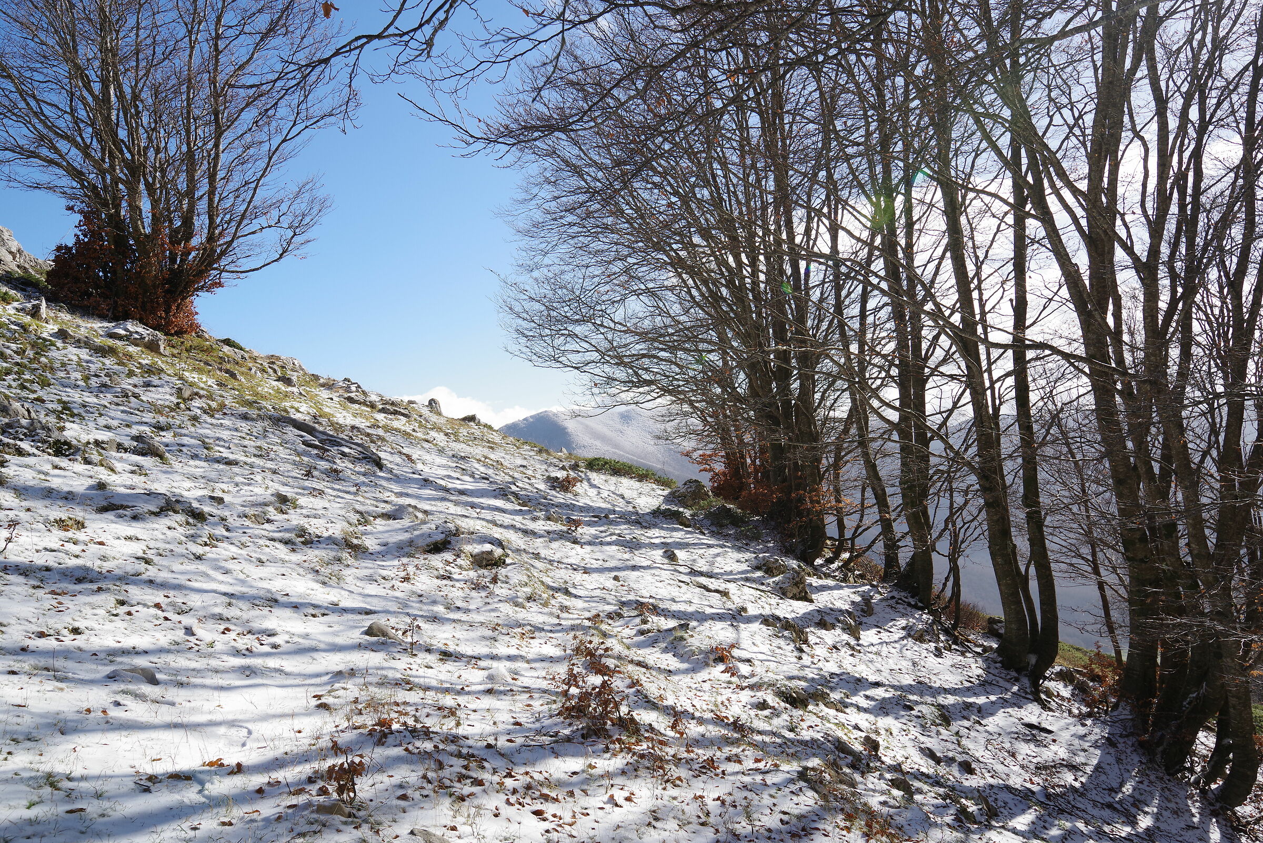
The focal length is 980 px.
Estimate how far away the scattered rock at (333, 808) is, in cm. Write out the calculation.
Edge pixels: (312, 807), (353, 814)
True span: about 15.8 cm
Span in pixels = sqrt((353 - 312)^2 + (814 - 807)^2) = 42 px
Depth = focal length * true span / span in pixels = 980 * 15.8 / 42 = 368.7 cm
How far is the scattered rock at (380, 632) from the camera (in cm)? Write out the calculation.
Edge pixels: (362, 633), (403, 640)
True span: about 26.5 cm
Span in pixels = sqrt((403 - 362)^2 + (640 - 633)^2) = 42 px
Depth = focal length * true span / span in pixels = 980 * 26.5 / 42 = 618.3 cm
